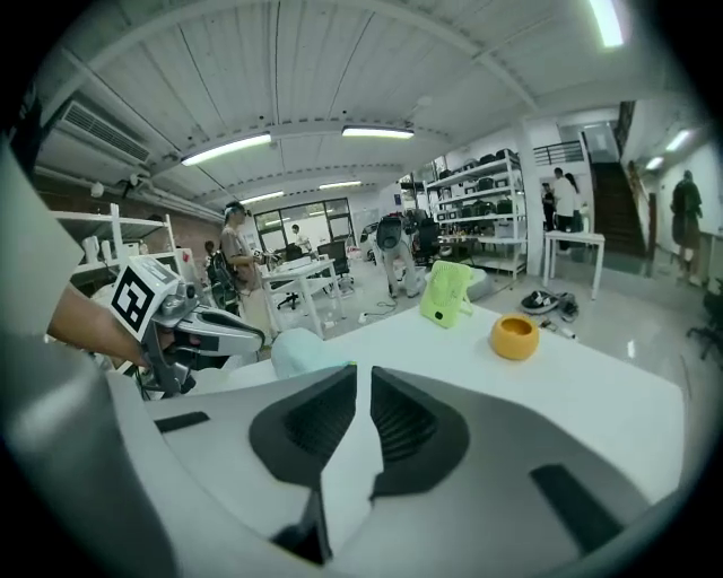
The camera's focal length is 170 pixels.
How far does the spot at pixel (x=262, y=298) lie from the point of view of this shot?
It's about 159 cm away.
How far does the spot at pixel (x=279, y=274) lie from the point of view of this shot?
It's about 168 cm away.
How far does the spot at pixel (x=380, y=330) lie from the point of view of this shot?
It's about 46 cm away.
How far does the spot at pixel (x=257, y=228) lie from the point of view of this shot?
It's about 473 cm away.
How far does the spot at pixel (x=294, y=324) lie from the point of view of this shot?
It's about 238 cm away.
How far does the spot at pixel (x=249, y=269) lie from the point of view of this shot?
It's about 140 cm away.
